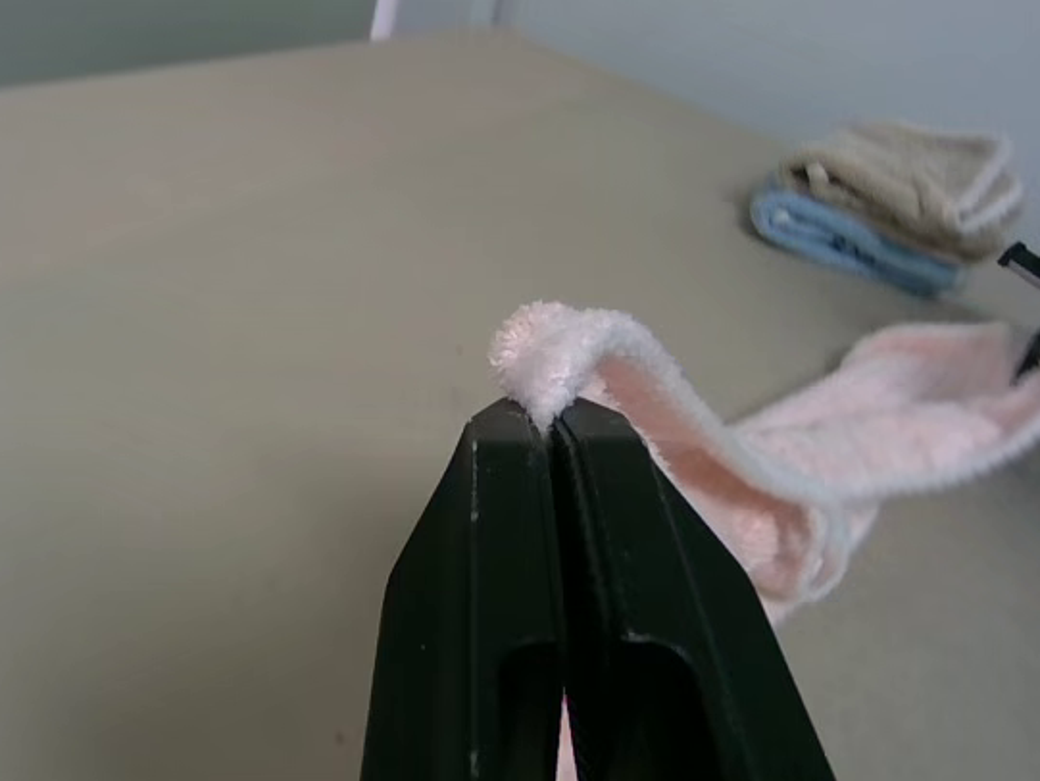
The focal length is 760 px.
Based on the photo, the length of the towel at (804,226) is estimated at 14 cm.
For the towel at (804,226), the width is 3 cm.
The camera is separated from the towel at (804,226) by 52 cm.
